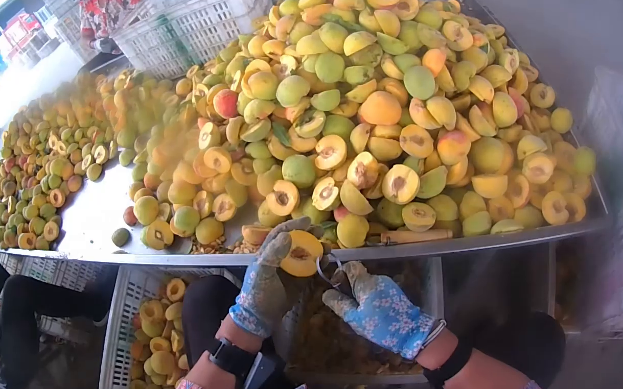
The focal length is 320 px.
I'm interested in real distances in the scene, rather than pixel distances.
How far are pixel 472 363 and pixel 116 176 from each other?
0.979 m

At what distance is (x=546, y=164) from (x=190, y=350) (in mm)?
707

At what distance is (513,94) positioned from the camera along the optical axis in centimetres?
52.4

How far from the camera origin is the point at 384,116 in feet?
1.683

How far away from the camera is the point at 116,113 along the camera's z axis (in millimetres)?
925

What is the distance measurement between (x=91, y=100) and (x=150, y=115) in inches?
15.60

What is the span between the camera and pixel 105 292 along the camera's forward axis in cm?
104.9

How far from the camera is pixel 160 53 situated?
0.952m

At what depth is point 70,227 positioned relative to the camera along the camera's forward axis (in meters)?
0.770

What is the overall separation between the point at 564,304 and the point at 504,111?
1.461 ft

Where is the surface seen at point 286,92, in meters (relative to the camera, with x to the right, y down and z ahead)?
(-0.044, -0.183, 0.543)

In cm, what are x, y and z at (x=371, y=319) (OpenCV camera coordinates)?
(6.9, 14.0, 33.2)

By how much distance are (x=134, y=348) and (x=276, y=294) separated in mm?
629

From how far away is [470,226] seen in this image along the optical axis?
1.492 ft

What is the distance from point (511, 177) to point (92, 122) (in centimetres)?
131.7

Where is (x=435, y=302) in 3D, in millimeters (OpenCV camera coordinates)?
(254, 217, 578)

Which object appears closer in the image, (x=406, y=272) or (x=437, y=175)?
(x=437, y=175)

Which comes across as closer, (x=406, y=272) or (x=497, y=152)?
(x=497, y=152)

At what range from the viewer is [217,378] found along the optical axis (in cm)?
32.9

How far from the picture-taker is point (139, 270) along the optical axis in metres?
0.849
